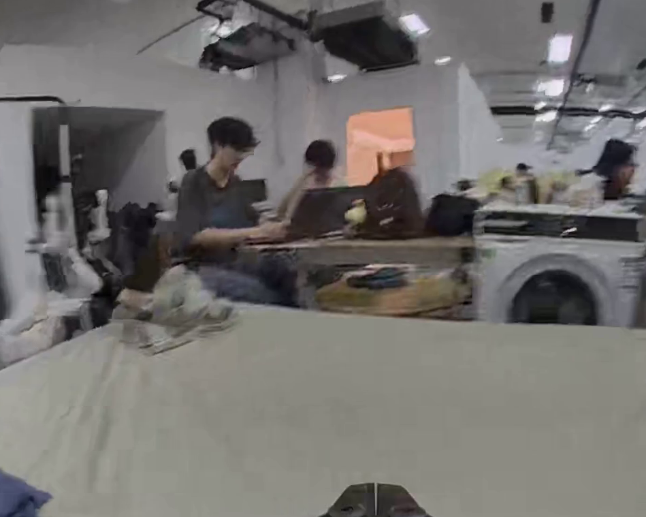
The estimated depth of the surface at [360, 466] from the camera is 0.43 m.
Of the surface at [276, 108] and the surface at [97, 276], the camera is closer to the surface at [97, 276].
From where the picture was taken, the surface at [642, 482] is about 0.29 m away.
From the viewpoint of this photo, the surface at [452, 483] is 0.37 m away.
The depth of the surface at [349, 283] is 2.10 m.
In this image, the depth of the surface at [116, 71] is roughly 4.15 m.
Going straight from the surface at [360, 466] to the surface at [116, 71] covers 5.29 m.
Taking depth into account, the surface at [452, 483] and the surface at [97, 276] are 3.10 m apart.
